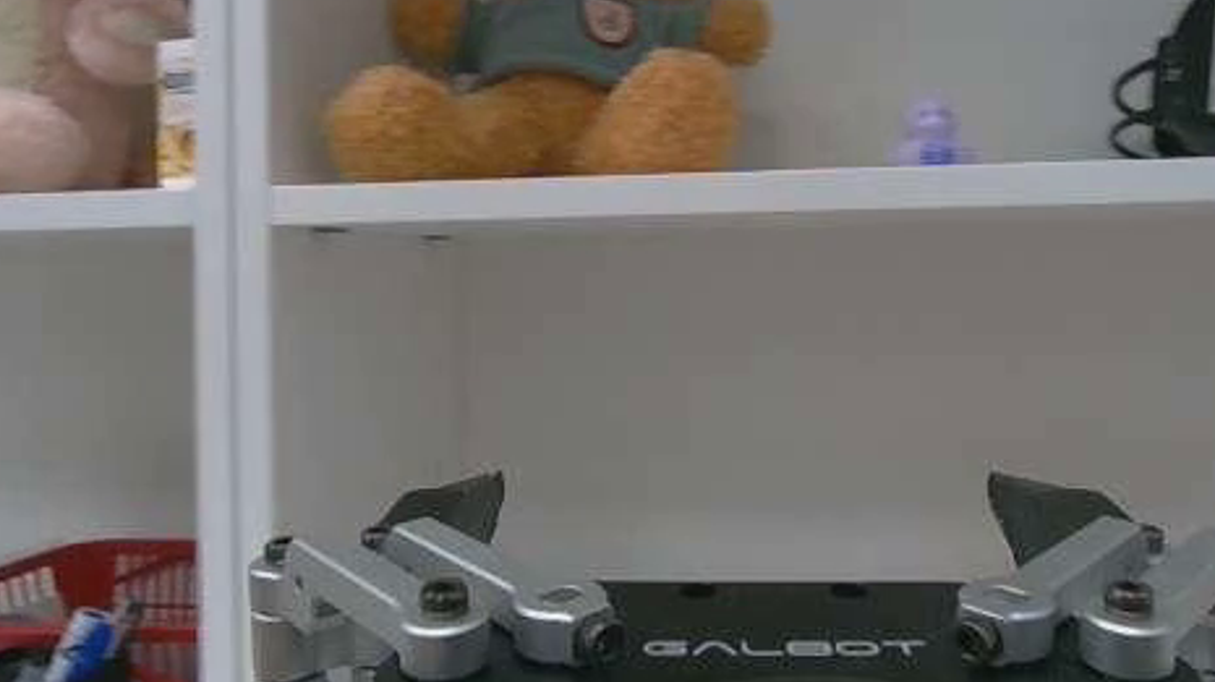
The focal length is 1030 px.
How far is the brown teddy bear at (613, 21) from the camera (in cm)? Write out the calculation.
Real size ≈ 22.0 cm
Opposite edges: (392, 28), (766, 17)
Apparent size = sqrt((766 - 392)^2 + (28 - 17)^2) = 374 px
Distance = focal length * real size / apparent size = 1030 * 22.0 / 374 = 60.6 cm
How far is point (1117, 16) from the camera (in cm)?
65.1
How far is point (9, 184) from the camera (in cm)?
54.7
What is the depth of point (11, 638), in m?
0.540
